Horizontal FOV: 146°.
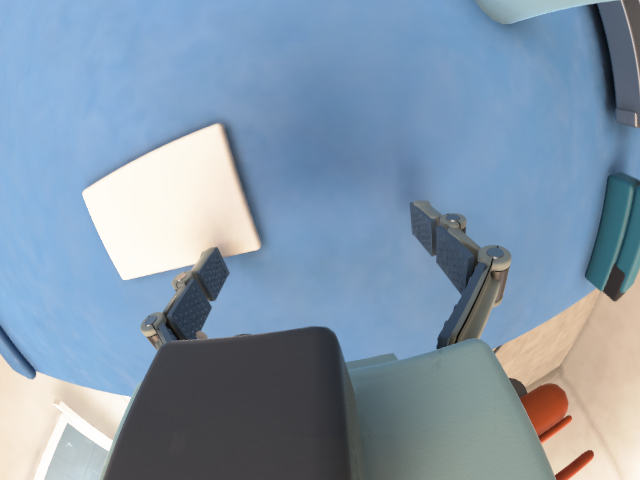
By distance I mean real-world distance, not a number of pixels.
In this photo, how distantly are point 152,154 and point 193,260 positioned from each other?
9.2 centimetres

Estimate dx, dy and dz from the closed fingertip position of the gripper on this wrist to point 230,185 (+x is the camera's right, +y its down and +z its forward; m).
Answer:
(-0.058, -0.038, -0.006)

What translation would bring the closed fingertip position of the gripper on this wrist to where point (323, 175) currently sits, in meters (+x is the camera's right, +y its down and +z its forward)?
(0.007, -0.046, 0.004)

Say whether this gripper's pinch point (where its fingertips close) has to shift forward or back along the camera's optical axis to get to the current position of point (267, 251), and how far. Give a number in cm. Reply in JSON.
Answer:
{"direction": "forward", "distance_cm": 2.9}

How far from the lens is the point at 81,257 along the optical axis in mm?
195

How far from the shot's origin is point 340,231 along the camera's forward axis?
197 millimetres

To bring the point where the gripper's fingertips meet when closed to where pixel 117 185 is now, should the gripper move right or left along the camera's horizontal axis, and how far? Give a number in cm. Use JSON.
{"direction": "left", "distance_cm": 16.3}

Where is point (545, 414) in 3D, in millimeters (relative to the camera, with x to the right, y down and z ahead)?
(677, 524, 400)

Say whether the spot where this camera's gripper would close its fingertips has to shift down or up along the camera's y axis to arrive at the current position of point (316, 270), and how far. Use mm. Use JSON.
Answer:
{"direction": "down", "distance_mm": 26}

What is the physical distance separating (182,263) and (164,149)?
0.095 meters

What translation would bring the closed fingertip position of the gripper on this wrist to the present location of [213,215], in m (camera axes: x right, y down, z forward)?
(-0.075, -0.018, 0.003)

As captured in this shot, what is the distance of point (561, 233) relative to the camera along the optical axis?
0.211 m

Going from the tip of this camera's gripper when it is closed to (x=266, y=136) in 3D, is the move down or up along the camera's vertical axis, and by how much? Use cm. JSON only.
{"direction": "up", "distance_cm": 7.2}

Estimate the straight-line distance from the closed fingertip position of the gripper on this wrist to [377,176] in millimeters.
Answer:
67

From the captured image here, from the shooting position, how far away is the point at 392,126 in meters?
0.162

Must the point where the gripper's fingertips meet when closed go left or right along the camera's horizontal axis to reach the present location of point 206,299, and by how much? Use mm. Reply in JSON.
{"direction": "left", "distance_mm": 67}

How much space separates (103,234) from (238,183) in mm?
150

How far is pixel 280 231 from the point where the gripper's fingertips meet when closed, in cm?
3.5

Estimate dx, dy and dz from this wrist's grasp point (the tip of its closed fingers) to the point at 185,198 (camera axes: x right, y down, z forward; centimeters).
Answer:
(-9.6, -3.1, -0.5)

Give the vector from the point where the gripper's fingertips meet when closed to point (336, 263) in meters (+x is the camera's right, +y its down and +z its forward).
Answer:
(0.018, 0.020, 0.037)
